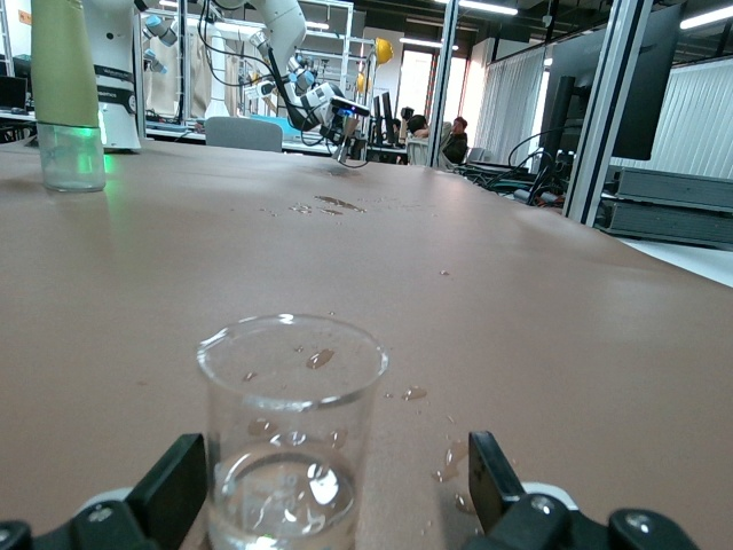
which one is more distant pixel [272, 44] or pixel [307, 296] pixel [272, 44]
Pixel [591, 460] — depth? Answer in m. 0.187
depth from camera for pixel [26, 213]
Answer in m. 0.456
